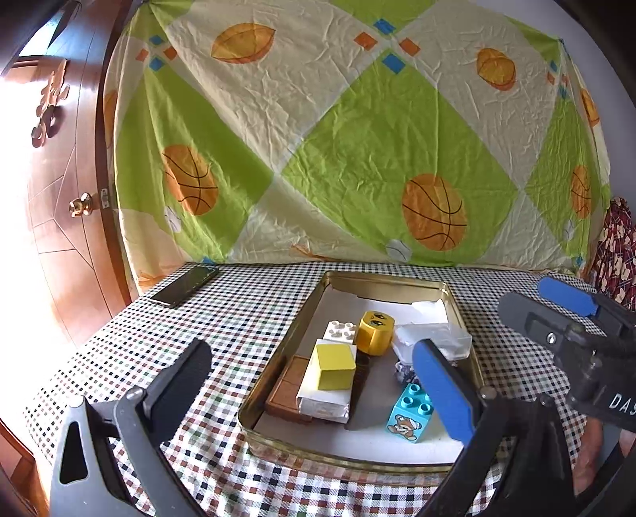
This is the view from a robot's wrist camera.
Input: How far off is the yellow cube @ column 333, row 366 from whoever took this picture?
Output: About 6.7 in.
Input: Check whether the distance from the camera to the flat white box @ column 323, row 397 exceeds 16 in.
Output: No.
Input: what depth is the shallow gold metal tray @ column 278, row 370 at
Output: About 8.7 in.
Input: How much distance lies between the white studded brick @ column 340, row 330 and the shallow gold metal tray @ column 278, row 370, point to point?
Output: About 3.2 in.
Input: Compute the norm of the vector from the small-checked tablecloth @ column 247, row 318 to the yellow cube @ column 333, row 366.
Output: About 8.5 in.
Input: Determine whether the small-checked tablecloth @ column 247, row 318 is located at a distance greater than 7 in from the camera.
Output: Yes.
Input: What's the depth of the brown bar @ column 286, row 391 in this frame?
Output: About 7.8 in.
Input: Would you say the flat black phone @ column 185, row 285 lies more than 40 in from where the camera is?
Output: No.
